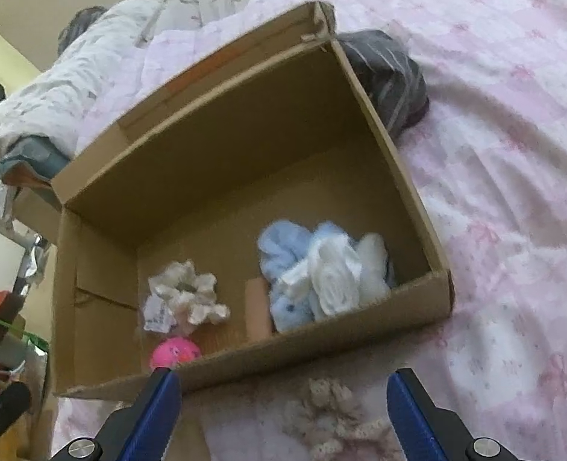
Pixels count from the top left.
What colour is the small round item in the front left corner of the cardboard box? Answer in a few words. Bright pink
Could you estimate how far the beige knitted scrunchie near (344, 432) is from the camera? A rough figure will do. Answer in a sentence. It's 18 cm away.
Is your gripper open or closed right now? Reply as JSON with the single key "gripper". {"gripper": "open"}
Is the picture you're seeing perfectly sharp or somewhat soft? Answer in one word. Soft
